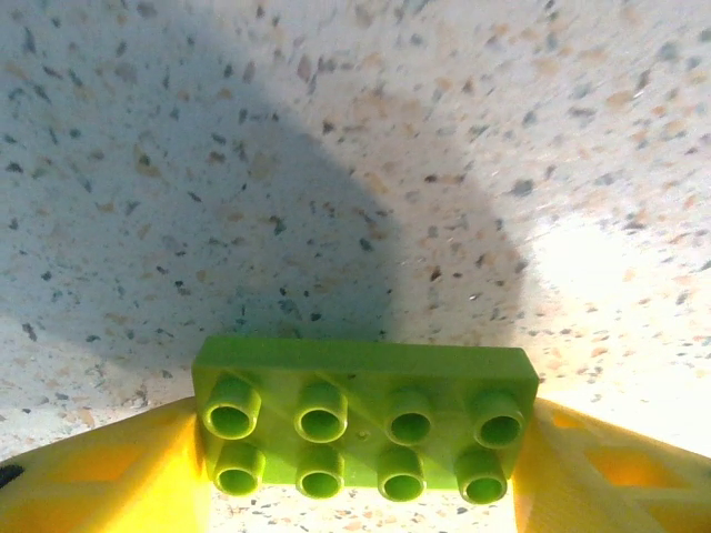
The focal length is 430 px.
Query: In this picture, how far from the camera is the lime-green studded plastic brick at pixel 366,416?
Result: 81 millimeters
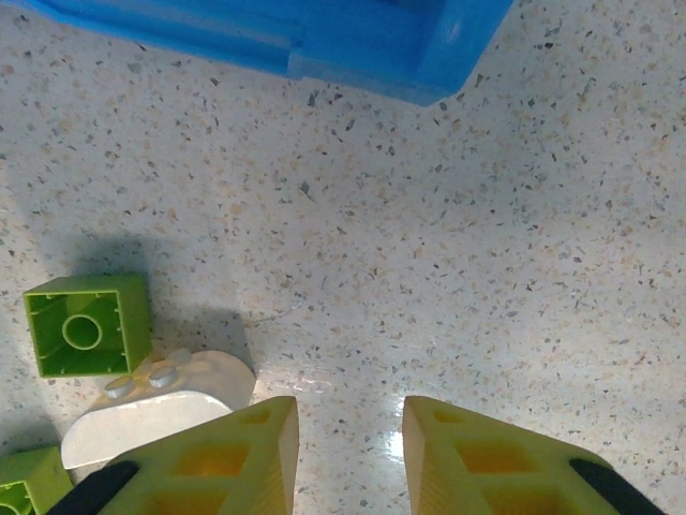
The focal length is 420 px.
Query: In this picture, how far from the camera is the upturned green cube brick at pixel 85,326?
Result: 148 millimeters
